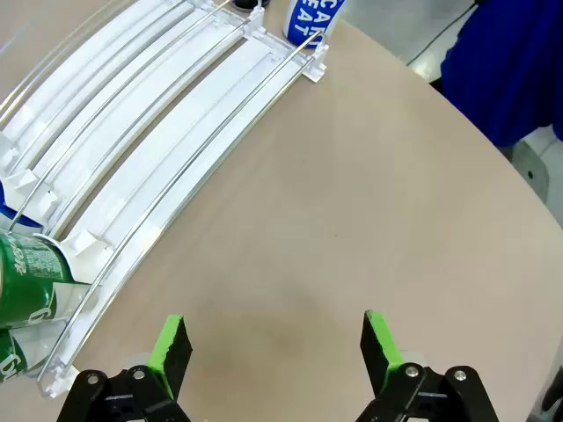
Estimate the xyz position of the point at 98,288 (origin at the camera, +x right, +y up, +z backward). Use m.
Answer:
(-0.142, -0.054, -0.214)

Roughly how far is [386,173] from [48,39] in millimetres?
411

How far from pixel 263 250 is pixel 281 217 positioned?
0.100 ft

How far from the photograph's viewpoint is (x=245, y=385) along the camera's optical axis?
0.229 m

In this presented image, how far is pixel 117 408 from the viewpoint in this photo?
0.079m

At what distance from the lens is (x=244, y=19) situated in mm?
284

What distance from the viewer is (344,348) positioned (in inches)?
9.77

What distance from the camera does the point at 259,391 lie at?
22.9 cm

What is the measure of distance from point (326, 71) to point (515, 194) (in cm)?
26.8

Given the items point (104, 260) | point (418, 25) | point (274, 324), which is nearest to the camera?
point (104, 260)

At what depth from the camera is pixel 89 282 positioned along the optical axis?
0.192 meters

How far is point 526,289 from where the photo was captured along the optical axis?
0.296 metres

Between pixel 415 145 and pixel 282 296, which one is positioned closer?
pixel 282 296

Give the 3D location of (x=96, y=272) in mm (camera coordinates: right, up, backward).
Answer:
(-136, -39, -204)

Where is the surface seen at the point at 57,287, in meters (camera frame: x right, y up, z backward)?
(-0.127, -0.039, -0.147)

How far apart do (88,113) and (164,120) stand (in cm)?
7.7

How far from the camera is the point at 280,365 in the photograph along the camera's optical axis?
237mm

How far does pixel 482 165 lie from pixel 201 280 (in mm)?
321

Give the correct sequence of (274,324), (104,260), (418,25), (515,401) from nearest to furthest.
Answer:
(104,260)
(274,324)
(515,401)
(418,25)

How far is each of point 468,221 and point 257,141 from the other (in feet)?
0.748

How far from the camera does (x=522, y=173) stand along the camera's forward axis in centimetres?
93.3
